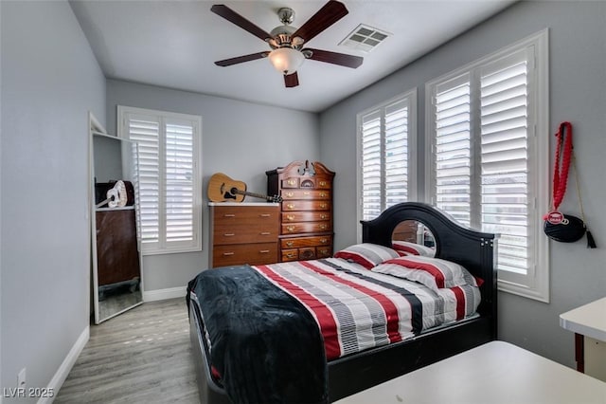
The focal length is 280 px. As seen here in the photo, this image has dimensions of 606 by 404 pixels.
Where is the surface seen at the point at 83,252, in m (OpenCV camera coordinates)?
(-2.05, 0.47, 2.65)

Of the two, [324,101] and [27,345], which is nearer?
[27,345]

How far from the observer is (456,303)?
81.5 inches

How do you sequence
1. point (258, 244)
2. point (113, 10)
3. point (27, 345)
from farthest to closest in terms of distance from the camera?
point (258, 244), point (113, 10), point (27, 345)

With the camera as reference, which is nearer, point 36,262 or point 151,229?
point 36,262

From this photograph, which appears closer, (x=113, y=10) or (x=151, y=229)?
(x=113, y=10)

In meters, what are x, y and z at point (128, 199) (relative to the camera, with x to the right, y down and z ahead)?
(-2.17, -0.03, 3.52)

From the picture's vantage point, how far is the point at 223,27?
8.22ft

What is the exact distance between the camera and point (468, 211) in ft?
8.45

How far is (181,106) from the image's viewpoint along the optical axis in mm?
3986

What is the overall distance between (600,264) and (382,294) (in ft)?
4.51

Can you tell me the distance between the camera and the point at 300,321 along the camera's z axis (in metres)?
1.51

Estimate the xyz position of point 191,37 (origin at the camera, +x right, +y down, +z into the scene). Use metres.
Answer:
(-1.05, -1.55, 2.66)

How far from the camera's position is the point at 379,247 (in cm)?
305

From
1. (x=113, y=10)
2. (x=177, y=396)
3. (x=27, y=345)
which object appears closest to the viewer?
(x=27, y=345)

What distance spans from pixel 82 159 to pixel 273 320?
242 centimetres

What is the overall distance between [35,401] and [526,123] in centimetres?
373

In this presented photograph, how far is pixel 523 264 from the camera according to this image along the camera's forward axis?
218cm

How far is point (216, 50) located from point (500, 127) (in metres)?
2.73

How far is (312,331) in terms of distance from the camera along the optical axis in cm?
150

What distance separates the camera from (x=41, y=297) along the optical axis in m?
1.75

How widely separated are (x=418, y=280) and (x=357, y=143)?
2304 mm

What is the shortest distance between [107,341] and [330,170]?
140 inches
